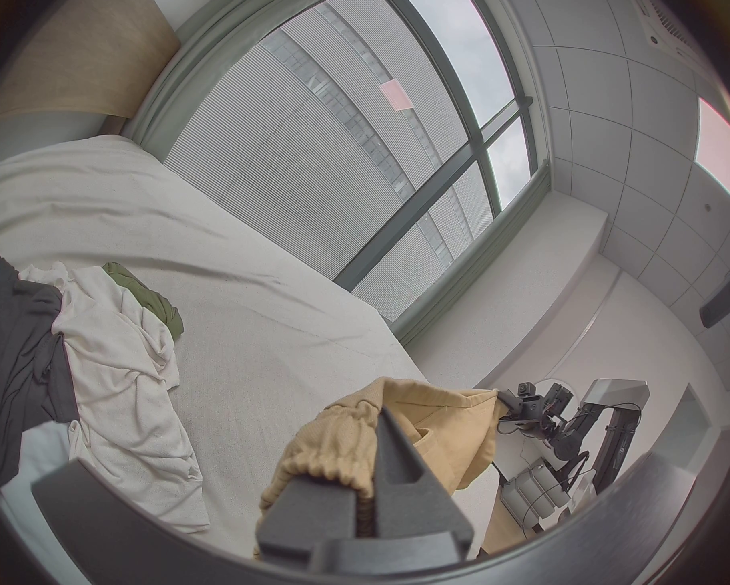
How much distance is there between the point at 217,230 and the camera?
2.044 ft

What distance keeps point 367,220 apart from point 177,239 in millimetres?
1199

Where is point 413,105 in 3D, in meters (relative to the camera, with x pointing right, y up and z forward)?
(0.327, 1.223, 1.065)

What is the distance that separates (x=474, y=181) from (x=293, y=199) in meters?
1.509

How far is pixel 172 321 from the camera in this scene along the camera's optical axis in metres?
0.242

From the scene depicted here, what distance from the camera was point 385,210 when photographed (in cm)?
144.7

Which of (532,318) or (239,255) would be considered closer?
(239,255)

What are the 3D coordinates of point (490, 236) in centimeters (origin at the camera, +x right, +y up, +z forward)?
(122.5, 54.6, 181.3)

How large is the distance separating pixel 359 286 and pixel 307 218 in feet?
2.095

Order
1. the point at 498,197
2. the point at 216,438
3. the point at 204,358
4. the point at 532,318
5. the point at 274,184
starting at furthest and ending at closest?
the point at 498,197 > the point at 532,318 > the point at 274,184 > the point at 204,358 > the point at 216,438

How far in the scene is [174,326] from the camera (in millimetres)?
244

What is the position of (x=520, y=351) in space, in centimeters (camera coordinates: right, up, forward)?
(187.3, -69.9, 208.5)

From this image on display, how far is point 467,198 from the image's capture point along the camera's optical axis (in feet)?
5.364

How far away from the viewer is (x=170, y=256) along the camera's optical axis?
1.136 feet

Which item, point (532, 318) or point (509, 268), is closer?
point (532, 318)

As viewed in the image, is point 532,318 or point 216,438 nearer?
point 216,438

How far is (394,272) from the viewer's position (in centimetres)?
168.5

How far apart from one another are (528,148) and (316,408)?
2929mm

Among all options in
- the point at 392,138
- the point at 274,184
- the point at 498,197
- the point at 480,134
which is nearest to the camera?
the point at 274,184

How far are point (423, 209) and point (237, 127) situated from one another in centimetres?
126.4

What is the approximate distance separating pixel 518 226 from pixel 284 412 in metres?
2.614

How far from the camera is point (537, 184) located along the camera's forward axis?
5.608 ft

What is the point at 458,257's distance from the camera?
6.250 ft
